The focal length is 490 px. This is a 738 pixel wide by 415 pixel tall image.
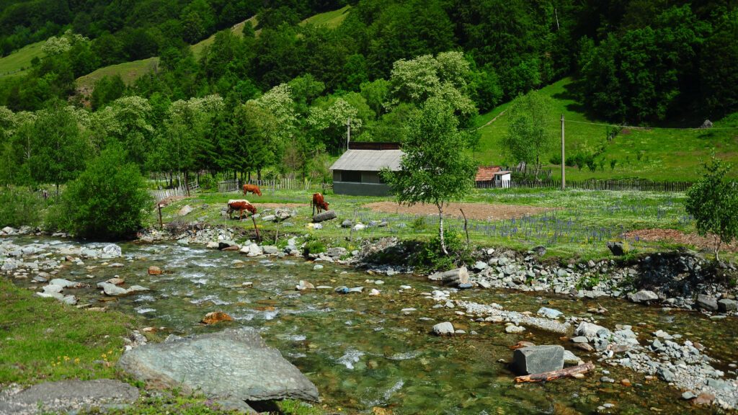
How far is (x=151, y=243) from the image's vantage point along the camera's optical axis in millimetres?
39219

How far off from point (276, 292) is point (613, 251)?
17002mm

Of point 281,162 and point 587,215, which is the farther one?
point 281,162

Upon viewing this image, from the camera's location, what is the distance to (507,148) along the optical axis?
247 ft

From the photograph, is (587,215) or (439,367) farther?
(587,215)

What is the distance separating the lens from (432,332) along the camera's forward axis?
18.0 metres

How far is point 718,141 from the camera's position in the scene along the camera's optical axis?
71312mm

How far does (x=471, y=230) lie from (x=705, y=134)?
61.7 metres

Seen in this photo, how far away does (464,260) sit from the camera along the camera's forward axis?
89.8 ft

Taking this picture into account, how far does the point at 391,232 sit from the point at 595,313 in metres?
16.1

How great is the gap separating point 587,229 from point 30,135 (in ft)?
229

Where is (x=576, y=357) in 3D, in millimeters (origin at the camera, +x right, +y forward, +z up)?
(6341, 15125, -4599)

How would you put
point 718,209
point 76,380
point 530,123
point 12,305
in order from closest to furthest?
1. point 76,380
2. point 12,305
3. point 718,209
4. point 530,123

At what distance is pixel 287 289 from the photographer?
80.6 ft

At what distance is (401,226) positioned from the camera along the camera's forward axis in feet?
116

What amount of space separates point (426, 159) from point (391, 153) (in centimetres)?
3221

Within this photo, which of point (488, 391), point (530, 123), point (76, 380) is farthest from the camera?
point (530, 123)

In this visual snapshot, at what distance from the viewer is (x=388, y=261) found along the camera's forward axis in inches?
1186

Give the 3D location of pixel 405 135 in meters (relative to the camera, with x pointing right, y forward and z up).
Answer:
(2.20, 29.88, 4.38)

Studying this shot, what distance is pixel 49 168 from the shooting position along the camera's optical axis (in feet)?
193

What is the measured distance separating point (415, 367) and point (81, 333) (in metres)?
9.77

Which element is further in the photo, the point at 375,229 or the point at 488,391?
the point at 375,229

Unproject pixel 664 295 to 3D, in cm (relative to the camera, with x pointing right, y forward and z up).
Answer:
(1306, 2181, -386)
